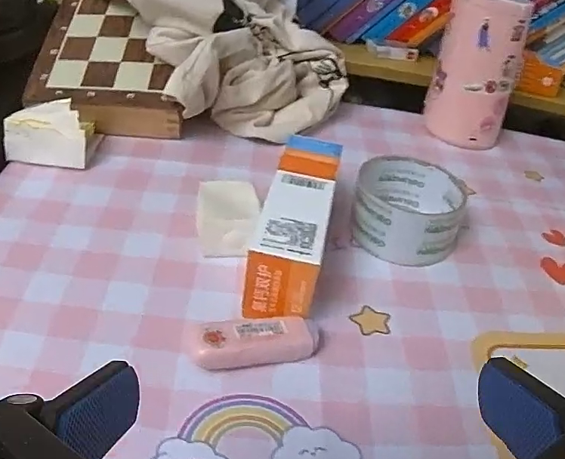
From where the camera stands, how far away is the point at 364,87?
659 mm

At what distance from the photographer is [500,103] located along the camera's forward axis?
538 millimetres

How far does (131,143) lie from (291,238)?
23.5 cm

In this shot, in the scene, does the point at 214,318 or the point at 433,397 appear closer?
the point at 433,397

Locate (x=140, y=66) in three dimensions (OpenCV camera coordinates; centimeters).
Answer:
(-12.8, -14.6, 48.0)

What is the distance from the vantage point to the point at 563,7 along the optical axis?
614 millimetres

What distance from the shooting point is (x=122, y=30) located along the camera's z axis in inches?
19.57

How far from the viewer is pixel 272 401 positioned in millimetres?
289

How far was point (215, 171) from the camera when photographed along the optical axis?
0.466 m

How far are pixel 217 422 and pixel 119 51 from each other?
0.355 m

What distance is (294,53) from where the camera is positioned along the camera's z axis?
54.2 cm

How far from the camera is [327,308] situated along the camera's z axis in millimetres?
351

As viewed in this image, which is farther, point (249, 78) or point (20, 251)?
point (249, 78)

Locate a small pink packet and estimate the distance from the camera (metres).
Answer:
(254,343), 0.299 metres

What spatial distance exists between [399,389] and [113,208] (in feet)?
0.798

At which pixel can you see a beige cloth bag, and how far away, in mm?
[227,34], 474 mm

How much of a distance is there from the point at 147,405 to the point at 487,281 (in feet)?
0.827

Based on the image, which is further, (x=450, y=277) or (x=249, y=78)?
(x=249, y=78)

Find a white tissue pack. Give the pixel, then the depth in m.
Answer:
[45, 138], 0.434 m

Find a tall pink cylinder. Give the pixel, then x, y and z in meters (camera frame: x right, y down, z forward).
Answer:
(477, 63), at (0.189, -0.163, 0.512)

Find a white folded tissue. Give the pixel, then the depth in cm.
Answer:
(224, 218), 37.0 cm

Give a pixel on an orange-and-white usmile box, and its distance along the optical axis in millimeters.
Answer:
(291,226), 327 millimeters

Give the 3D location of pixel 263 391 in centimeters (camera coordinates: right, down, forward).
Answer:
(-1.1, 8.7, 29.4)
